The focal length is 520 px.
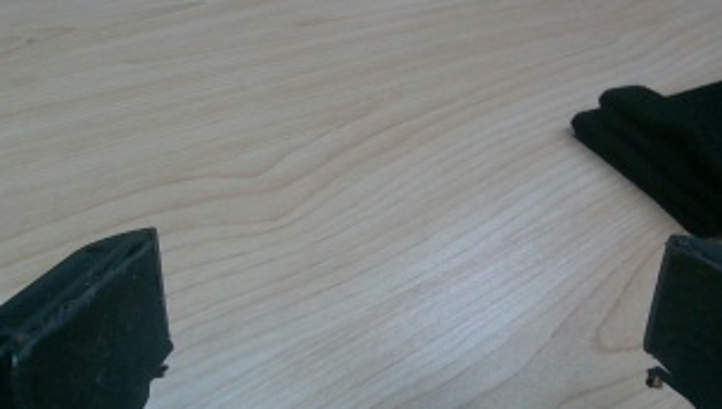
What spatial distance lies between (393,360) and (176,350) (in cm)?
6.0

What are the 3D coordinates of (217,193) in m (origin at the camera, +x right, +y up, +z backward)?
(-0.052, 0.004, -0.187)

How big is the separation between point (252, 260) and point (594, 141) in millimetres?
142

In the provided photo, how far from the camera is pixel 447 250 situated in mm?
169

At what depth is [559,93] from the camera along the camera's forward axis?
0.24 meters

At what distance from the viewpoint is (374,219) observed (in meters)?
0.18

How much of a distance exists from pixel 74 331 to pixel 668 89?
10.67 inches

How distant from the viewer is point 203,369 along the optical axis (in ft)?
0.45

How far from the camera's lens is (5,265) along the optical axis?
160 millimetres

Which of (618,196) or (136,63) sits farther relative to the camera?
(136,63)

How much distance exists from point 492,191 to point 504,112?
2.17 inches

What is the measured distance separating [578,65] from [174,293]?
22.2 cm

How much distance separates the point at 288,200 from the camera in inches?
7.30

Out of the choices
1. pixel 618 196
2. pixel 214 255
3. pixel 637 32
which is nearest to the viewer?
pixel 214 255

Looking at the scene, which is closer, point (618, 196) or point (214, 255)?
point (214, 255)

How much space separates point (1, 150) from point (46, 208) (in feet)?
0.15

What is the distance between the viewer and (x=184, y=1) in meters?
0.31

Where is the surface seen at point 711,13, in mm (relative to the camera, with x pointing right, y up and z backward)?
(213, 116, -320)

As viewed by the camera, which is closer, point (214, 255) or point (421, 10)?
point (214, 255)

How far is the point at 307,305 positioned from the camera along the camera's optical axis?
15.2cm

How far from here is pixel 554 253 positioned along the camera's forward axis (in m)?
0.17

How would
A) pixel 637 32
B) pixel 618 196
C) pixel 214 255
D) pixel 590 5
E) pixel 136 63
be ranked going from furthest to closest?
pixel 590 5, pixel 637 32, pixel 136 63, pixel 618 196, pixel 214 255

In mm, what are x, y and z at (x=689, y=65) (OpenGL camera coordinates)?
(170, 71, -270)
